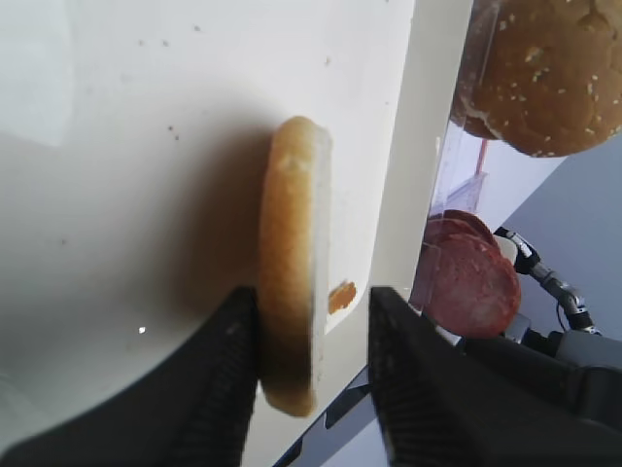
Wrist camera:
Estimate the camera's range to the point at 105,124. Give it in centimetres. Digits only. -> 11.0
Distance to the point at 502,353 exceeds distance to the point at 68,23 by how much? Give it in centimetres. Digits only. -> 34.4
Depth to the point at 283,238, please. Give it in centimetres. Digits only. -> 10.7
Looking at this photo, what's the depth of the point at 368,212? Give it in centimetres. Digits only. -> 24.8
